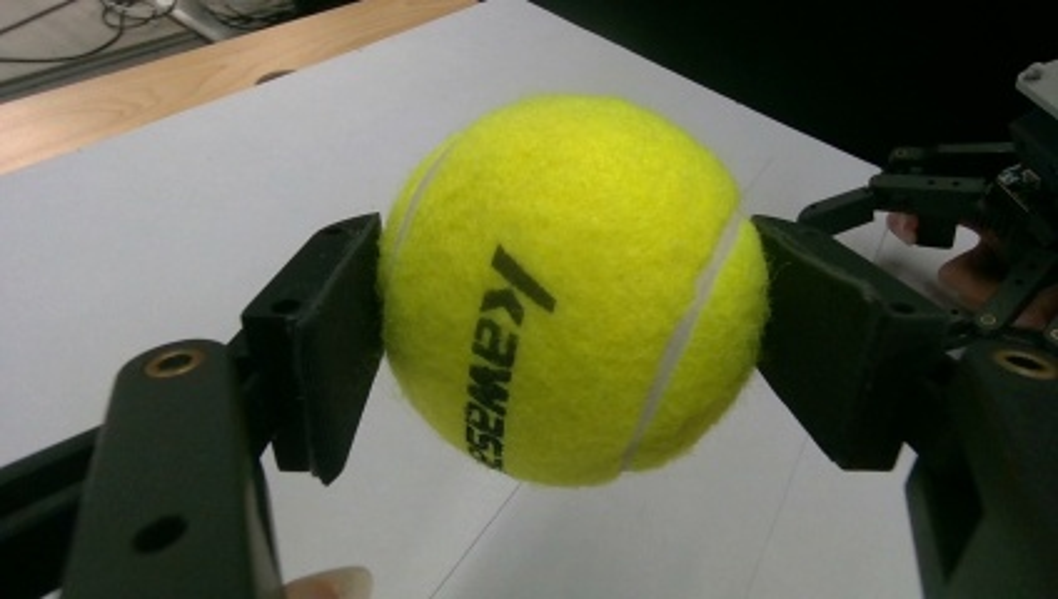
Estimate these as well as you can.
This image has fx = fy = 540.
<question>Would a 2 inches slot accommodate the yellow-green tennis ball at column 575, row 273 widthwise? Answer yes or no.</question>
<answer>no</answer>
